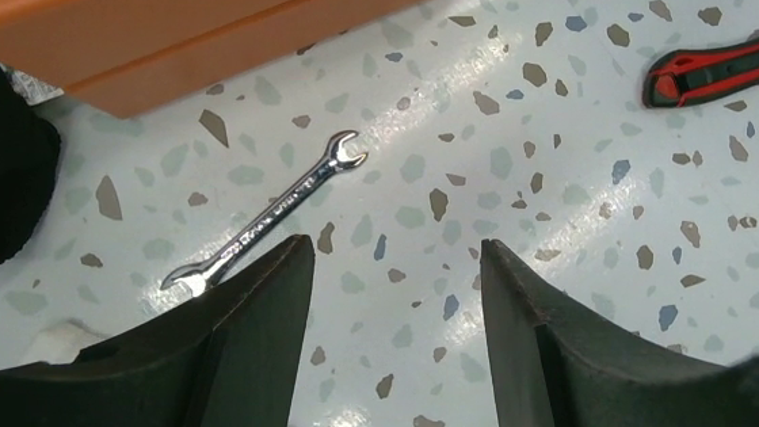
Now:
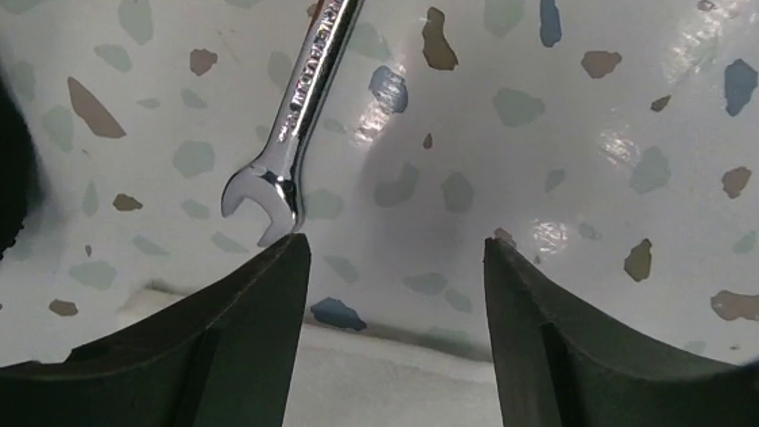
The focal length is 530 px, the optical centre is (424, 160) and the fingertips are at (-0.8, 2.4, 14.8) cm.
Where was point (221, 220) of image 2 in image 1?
[155, 291]
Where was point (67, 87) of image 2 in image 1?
[100, 180]
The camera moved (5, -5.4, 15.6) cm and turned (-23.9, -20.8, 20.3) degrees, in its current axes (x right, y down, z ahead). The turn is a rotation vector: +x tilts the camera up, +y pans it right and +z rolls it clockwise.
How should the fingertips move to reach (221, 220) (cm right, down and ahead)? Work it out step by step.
Same point in image 1: (155, 291)
Lens distortion: small
Corrected for the turn = (155, 291) rotated by (23.9, 20.8, -20.3) degrees = (387, 110)
Parallax in x = 387 − 221 = 166 px
Pixels from centre = 387 − 424 = -37 px
Depth = (focal length × move right − pixels from centre × move ahead) ÷ parallax = (530 × 5 − (-37) × 15.6) ÷ 166 = (2650 − (-577.2)) ÷ 166 = 3227.2 ÷ 166 = 19.4 cm
Right of the camera = (x − centre x) × depth ÷ focal length = (221 − 424) × 19.4 ÷ 530 = -7.4 cm
Down from the camera = (y − centre y) × depth ÷ focal length = (220 − 160) × 19.4 ÷ 530 = 2.2 cm
Offset = (right, down, depth) − fingertips = (-7.4, 2.2, 19.4) − (-0.8, 2.4, 14.8) = (-6.6, -0.2, 4.6) cm
Is that point where the fingertips would close? no
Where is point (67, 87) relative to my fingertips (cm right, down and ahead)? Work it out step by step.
Same point in image 1: (100, 180)
Lens distortion: small
Corrected for the turn = (100, 180) rotated by (23.9, 20.8, -20.3) degrees = (303, 36)
Parallax in x = 303 − 67 = 236 px
Pixels from centre = 303 − 424 = -121 px
Depth = (focal length × move right − pixels from centre × move ahead) ÷ parallax = (530 × 5 − (-121) × 15.6) ÷ 236 = (2650 − (-1887.6)) ÷ 236 = 4537.6 ÷ 236 = 19.2 cm
Right of the camera ≈ -13.1 cm
Down from the camera ≈ -2.7 cm
Offset = (right, down, depth) − fingertips = (-13.1, -2.7, 19.2) − (-0.8, 2.4, 14.8) = (-12.3, -5.1, 4.4) cm
Is that point where the fingertips would close? no
